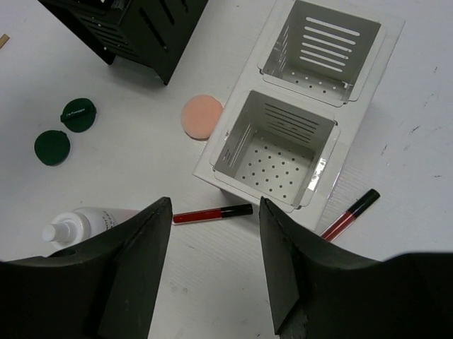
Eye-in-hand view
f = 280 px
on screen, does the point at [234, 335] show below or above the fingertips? In the picture, the point at [234, 335] is below the fingertips.
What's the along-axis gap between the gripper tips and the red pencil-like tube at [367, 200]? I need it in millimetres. Around 94 millimetres to go.
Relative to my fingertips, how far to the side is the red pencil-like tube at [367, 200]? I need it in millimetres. Looks like 165 millimetres to the right.
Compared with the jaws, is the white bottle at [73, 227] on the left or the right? I'm going with left.
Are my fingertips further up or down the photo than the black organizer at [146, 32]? In the photo, the fingertips appear further down.
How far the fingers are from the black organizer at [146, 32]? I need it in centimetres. The black organizer at [146, 32] is 25.2 centimetres away.
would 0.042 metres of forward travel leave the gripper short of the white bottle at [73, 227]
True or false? false
